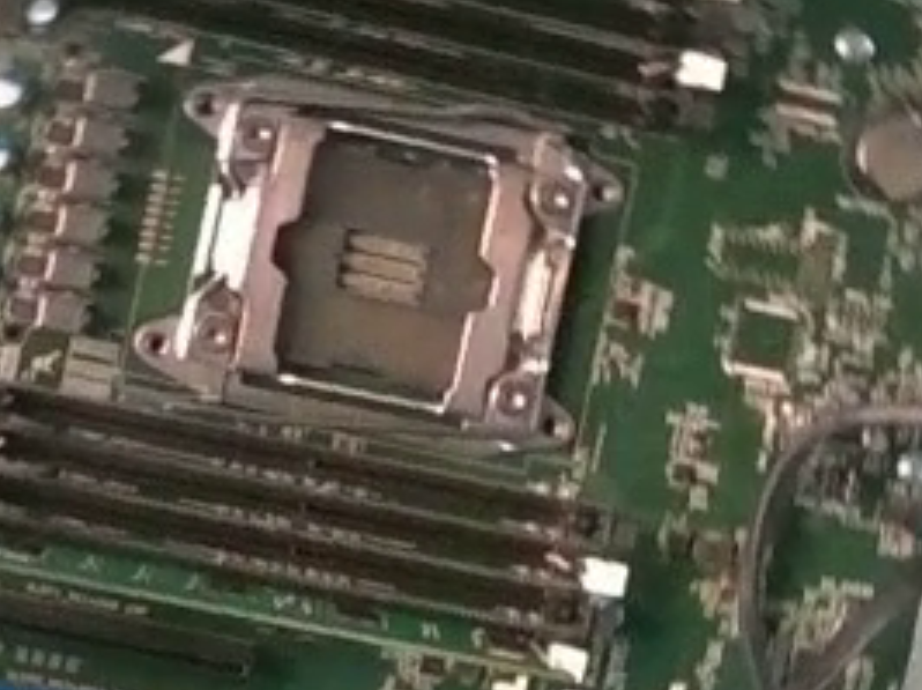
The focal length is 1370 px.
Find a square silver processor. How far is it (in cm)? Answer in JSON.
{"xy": [389, 240], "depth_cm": 31.5}
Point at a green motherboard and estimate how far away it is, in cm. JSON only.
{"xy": [289, 275], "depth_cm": 31.3}
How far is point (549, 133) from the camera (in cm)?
31.4
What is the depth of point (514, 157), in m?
0.315
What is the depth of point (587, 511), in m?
0.312
